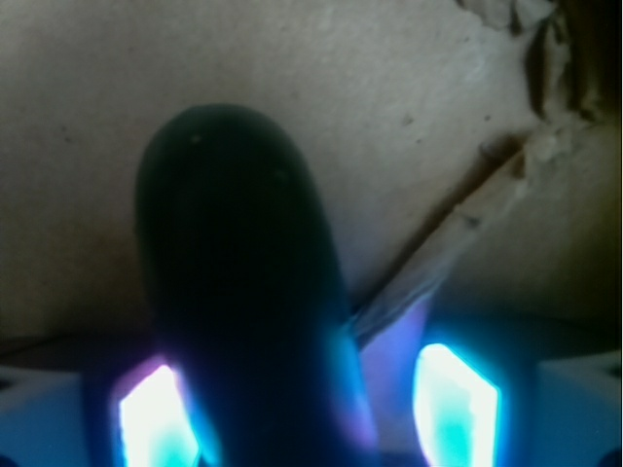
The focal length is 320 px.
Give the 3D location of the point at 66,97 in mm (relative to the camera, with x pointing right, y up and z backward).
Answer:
(-32, 20, -42)

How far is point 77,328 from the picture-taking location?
5.7cm

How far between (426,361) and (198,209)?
0.052m

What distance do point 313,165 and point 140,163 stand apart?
0.086 feet

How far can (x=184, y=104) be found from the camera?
0.146 feet

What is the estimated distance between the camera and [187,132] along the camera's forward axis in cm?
5.3

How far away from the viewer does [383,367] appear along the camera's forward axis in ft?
0.208

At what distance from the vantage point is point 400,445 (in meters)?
0.072

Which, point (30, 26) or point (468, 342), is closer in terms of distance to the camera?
point (30, 26)

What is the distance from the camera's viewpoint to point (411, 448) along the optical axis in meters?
0.073

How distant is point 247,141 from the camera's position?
0.174ft

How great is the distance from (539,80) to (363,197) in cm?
3.2

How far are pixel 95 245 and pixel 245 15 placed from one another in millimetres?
42

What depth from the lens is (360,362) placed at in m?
0.064

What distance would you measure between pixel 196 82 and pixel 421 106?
1.29 inches

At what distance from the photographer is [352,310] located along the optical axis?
0.199 ft

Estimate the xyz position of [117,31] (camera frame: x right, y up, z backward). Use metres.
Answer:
(-0.024, 0.028, -0.040)

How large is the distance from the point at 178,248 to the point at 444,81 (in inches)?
2.03

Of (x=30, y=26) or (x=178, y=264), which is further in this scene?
(x=178, y=264)

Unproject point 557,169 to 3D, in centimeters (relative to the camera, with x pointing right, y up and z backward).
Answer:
(4.4, 1.1, -5.0)
